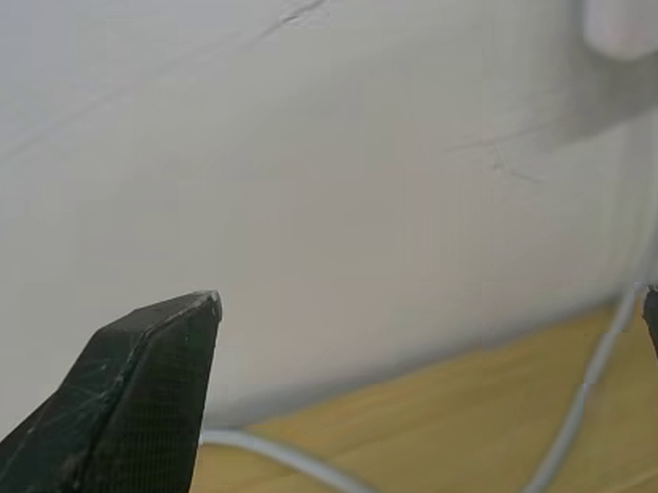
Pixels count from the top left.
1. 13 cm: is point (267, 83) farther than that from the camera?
Yep
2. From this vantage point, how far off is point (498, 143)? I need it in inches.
10.5 in
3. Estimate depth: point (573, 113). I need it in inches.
10.5 in
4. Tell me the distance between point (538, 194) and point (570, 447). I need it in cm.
11.6 cm
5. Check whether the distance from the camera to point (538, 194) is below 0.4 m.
Yep
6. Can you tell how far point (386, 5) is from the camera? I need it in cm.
21.9 cm
